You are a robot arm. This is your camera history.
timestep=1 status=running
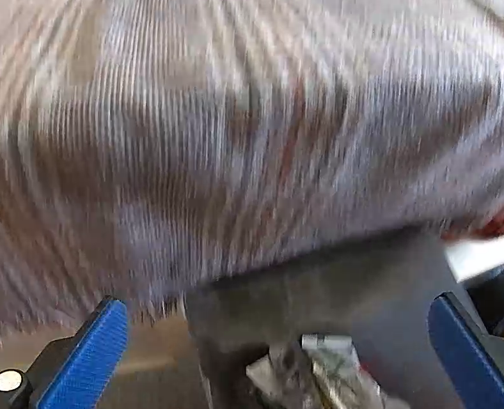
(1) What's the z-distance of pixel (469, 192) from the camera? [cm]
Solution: about 24.2 cm
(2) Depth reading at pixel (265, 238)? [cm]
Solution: about 20.5 cm
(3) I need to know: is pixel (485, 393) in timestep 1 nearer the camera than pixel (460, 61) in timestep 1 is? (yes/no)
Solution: yes
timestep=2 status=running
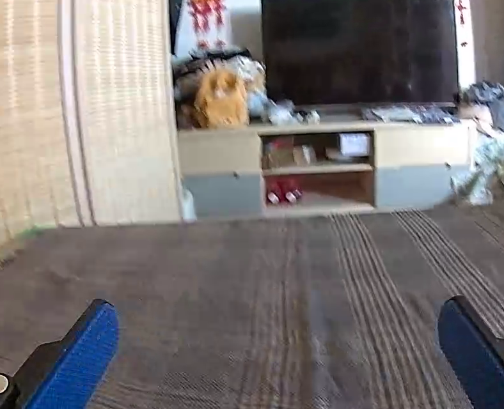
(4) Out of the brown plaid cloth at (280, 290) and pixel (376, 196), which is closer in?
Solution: the brown plaid cloth at (280, 290)
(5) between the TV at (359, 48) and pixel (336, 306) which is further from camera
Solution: the TV at (359, 48)
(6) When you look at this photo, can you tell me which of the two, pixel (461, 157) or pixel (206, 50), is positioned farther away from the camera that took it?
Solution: pixel (206, 50)
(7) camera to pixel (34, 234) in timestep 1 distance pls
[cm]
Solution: about 14.8 cm
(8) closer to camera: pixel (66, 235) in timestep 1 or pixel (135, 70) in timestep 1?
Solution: pixel (135, 70) in timestep 1
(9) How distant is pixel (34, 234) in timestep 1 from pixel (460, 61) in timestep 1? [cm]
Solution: about 20.4 cm
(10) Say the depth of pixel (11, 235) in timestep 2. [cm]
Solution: about 74.3 cm
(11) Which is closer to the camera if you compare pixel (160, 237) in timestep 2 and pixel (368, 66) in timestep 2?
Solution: pixel (160, 237) in timestep 2
